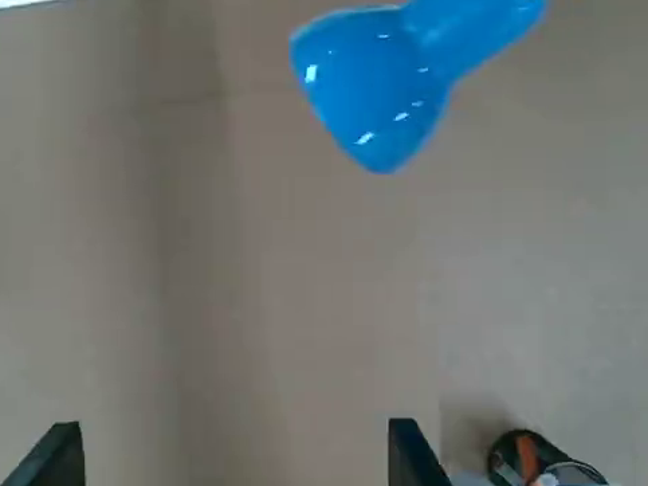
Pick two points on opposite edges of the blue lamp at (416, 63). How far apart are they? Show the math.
True size ≈ 13.0 cm
Edges: (318, 113), (545, 0)
Size in pixels = √((545 - 318)² + (113 - 0)²) = 254 px
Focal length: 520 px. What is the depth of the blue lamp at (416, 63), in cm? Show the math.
Distance = focal length × true size / size in pixels = 520 × 13.0 / 254 = 26.6 cm
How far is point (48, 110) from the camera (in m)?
0.612
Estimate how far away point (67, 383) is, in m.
0.609
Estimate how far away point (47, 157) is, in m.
0.612
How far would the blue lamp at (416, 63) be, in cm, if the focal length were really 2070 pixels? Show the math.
Distance = focal length × true size / size in pixels = 2070 × 13.0 / 254 = 105.9 cm
